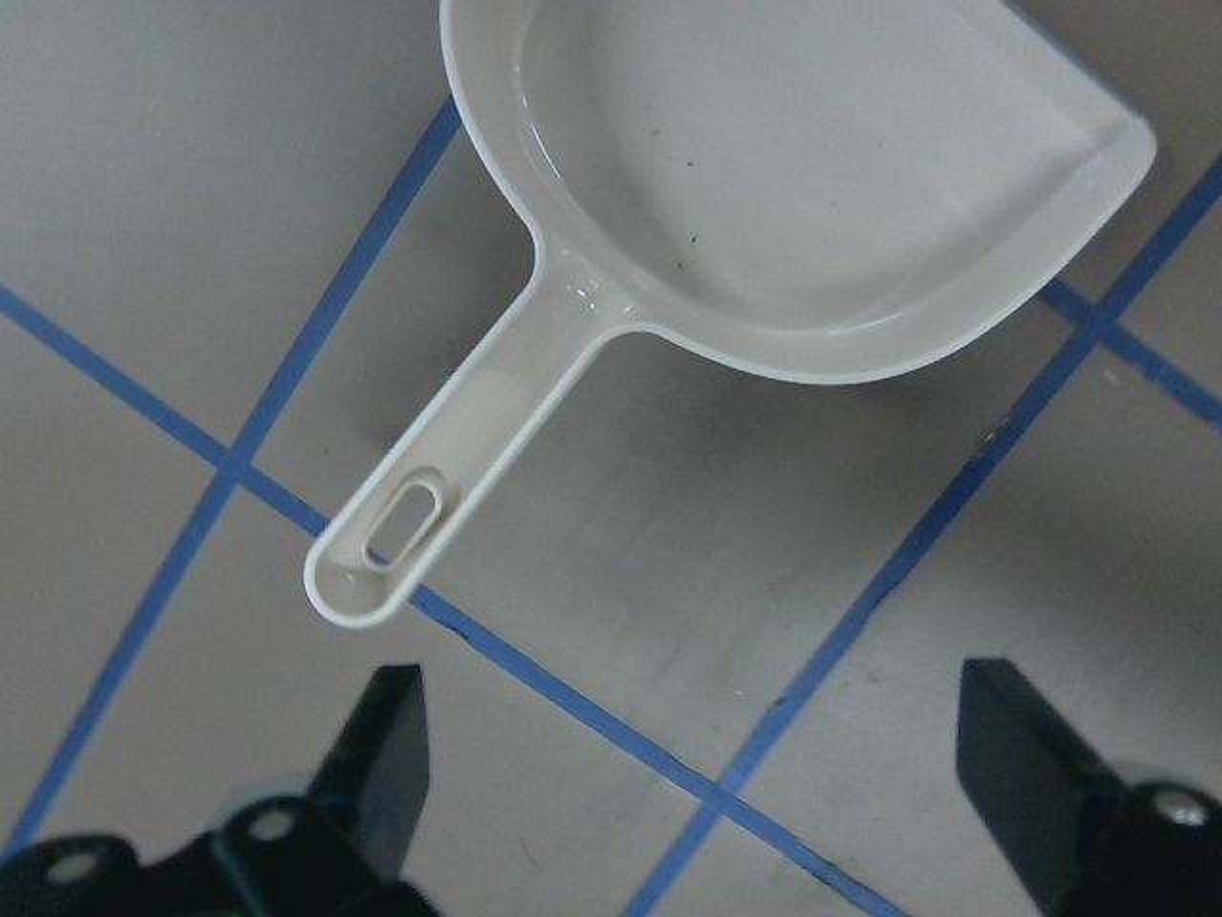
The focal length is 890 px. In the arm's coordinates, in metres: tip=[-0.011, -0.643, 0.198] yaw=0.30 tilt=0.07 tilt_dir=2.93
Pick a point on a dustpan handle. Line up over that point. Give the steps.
Dustpan handle: at (503, 392)
Going straight down, the gripper lands at: (697, 471)
Offset right in the image ≈ -0.059 m
Offset up in the image ≈ 0.038 m
Image right, in the arm's axes = (cos(yaw), sin(yaw)) = (cos(0.30), sin(0.30)) = (0.955, 0.296)
Image up, in the arm's axes = (-sin(yaw), cos(yaw)) = (-0.296, 0.955)
Move = offset right × image right + offset up × image up = -0.059 × (0.955, 0.296) + 0.038 × (-0.296, 0.955) = (-0.068, 0.019) m
Target = tip + move = (-0.011, -0.643) + (-0.068, 0.019) = (-0.079, -0.624) m
Length of the move = √((-0.068)² + 0.019²) = 0.071 m
Already lined up (within 0.02 m)? 0.071 ≥ 0.02, so no
